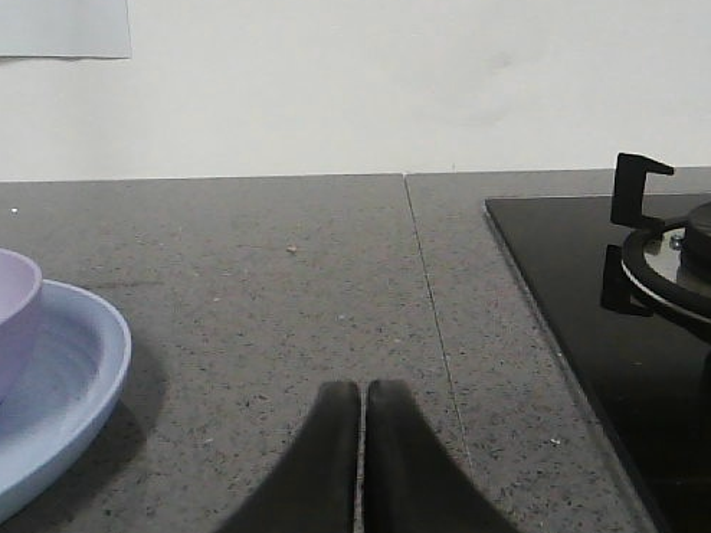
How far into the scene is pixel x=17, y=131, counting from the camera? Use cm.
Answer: ~66.8 cm
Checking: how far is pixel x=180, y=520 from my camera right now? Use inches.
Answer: ~10.3 in
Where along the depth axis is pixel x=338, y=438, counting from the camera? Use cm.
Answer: ~9.5 cm
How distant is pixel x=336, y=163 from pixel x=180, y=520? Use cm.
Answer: ~46.2 cm
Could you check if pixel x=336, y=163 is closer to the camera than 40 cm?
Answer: no
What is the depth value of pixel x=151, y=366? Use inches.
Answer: ~14.2 in
